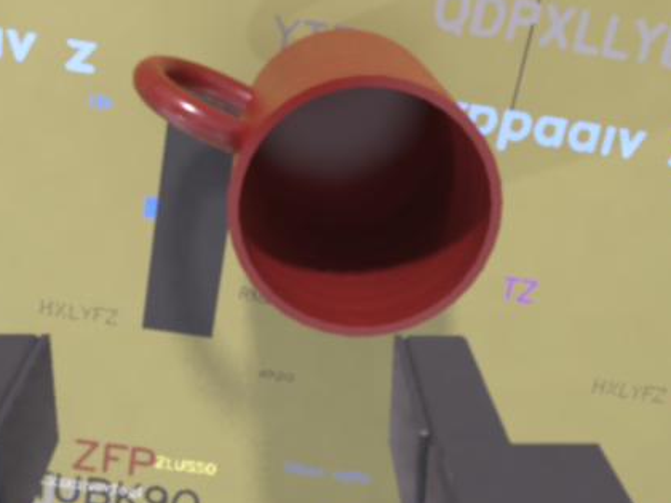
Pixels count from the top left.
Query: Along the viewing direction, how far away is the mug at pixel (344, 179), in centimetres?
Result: About 34.5 cm from the camera.
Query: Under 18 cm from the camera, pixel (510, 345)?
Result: no
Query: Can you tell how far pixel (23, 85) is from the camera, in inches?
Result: The camera is 13.0 in from pixel (23, 85).
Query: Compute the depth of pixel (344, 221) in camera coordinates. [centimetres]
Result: About 35.1 cm.
